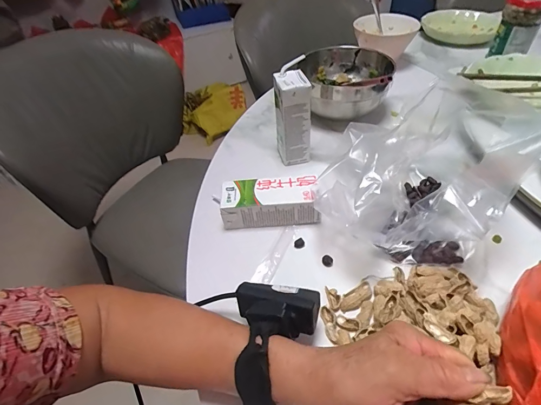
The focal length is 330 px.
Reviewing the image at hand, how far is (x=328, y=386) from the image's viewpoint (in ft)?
0.658

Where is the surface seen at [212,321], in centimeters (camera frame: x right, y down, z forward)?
(-4.7, 9.5, 26.5)

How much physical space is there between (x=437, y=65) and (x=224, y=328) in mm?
676

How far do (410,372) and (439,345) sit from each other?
0.035m

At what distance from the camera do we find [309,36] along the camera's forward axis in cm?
99.8

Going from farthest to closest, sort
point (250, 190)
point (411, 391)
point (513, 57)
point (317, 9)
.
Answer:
1. point (317, 9)
2. point (513, 57)
3. point (250, 190)
4. point (411, 391)

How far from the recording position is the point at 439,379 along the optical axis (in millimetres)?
193

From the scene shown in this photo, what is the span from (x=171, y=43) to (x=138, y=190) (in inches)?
62.08

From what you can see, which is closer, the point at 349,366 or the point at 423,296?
the point at 349,366

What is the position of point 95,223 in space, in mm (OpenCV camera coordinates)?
(-482, 59, 908)

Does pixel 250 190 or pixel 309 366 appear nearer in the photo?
pixel 309 366

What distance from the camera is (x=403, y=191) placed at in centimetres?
41.1

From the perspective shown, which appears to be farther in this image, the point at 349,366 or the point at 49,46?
the point at 49,46

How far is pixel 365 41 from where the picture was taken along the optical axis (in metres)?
0.665

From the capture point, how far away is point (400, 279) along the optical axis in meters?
0.341

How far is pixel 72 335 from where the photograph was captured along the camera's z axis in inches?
9.31

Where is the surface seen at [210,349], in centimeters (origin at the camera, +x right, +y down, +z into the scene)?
(-4.4, 10.7, 24.1)

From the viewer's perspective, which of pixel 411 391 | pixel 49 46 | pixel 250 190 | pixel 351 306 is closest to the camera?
pixel 411 391

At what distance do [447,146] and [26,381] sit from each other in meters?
0.537

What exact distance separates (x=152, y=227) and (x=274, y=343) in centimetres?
73.0

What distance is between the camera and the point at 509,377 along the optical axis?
0.249 meters

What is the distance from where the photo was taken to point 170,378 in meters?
0.255

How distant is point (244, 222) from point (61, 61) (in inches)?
29.90
